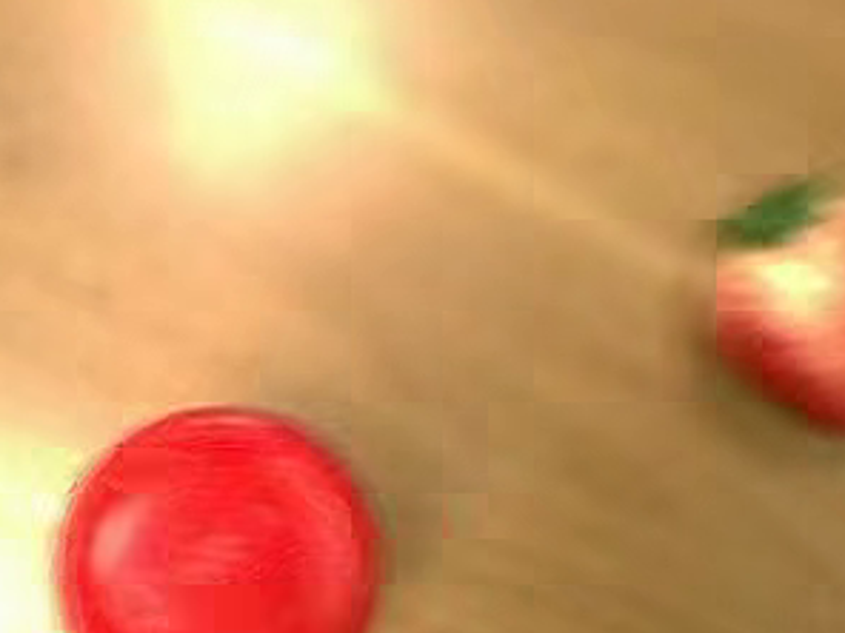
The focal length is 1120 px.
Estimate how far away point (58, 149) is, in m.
0.352
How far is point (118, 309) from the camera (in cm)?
34.5
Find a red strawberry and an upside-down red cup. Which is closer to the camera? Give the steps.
Red strawberry: pixel (815, 309), depth: about 32.3 cm
Upside-down red cup: pixel (215, 571), depth: about 22.6 cm
Comparison: 22.6 < 32.3
Answer: upside-down red cup
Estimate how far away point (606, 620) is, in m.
0.343
